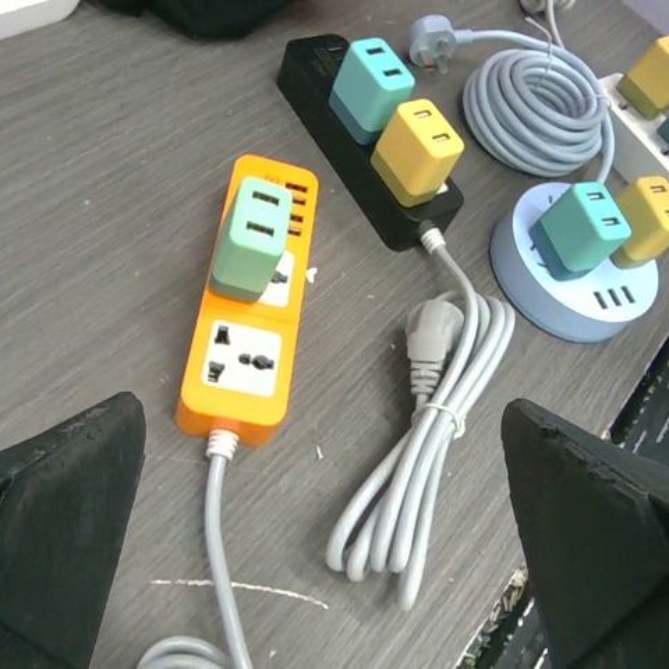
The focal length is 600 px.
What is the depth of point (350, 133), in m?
0.37
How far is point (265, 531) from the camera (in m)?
0.28
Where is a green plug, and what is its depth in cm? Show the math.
Position in the image: (251, 243)
Edges: (236, 298), (268, 183)
Size in pixels = √((268 - 236)² + (298 - 183)²) = 119 px
Physical size ≈ 5.6 cm
Distance = focal length × physical size / size in pixels = 600 × 5.6 / 119 = 28.2 cm
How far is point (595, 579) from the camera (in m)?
0.10
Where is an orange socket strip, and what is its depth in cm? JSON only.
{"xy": [234, 390], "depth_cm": 27.5}
